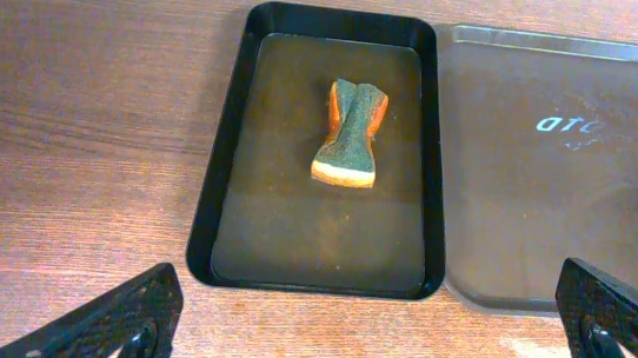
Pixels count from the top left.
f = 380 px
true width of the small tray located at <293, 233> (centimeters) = 19.3
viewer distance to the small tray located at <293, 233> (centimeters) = 31.9
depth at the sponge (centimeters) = 31.9
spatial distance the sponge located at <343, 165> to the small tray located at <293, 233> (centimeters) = 7.1
